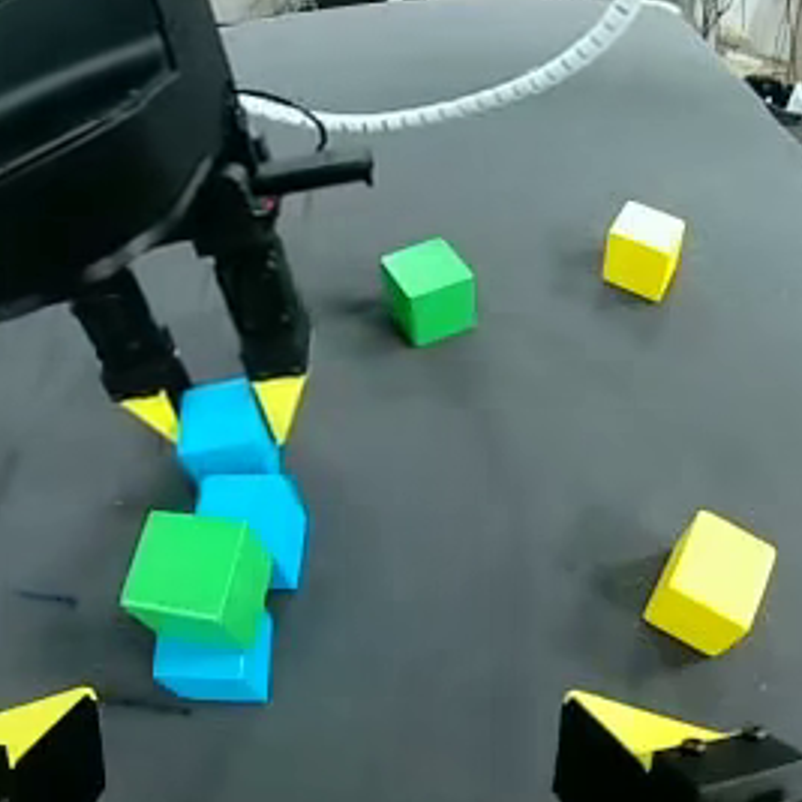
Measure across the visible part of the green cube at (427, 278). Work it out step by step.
Real size ≈ 4.2 cm
Edges: (416, 244), (447, 338)
Size in the image = √((447 - 416)² + (338 - 244)²) = 99 px
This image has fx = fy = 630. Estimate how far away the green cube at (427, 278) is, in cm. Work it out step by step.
Depth = focal length · real size / size in the image = 630 · 4.2 / 99 = 26.7 cm
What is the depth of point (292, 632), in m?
0.212
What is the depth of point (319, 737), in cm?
19.1
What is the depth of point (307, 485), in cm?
24.2
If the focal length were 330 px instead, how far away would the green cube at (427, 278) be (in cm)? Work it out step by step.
Depth = focal length · real size / size in the image = 330 · 4.2 / 99 = 14.0 cm
